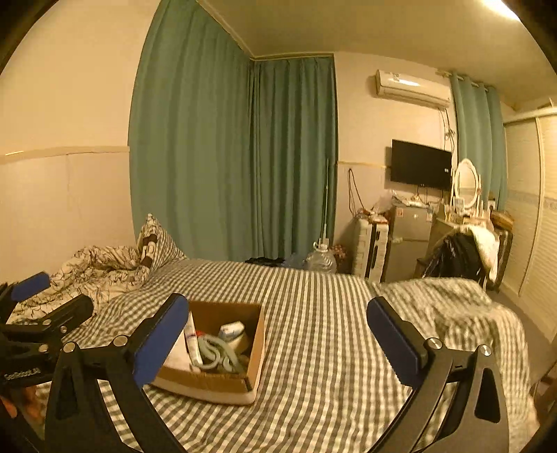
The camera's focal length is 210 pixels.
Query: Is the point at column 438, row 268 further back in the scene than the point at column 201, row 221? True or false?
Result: False.
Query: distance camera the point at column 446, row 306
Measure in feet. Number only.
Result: 1.5
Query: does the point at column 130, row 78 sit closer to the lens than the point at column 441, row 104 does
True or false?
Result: True.
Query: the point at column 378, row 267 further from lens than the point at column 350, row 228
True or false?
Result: False.
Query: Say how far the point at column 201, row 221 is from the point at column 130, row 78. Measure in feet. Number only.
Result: 3.5
